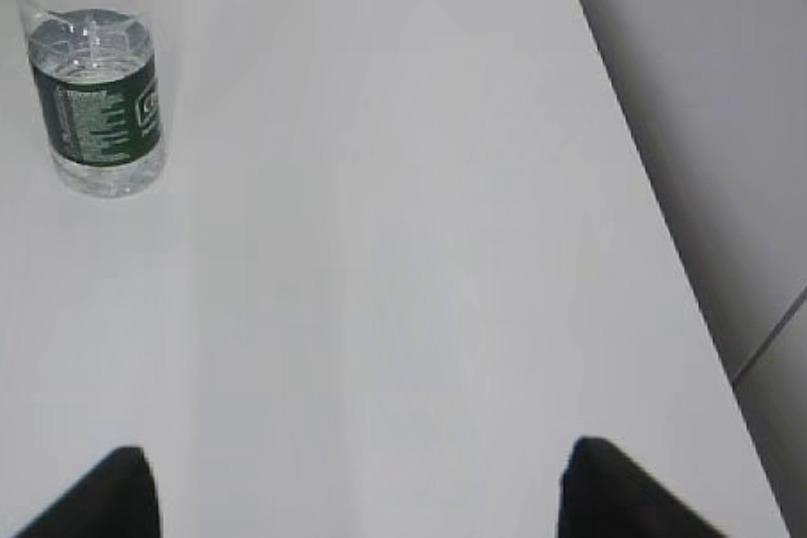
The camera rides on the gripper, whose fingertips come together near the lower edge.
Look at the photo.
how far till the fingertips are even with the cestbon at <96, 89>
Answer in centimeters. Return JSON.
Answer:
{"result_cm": 33.0}
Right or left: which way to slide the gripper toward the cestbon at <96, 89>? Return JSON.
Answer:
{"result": "left"}
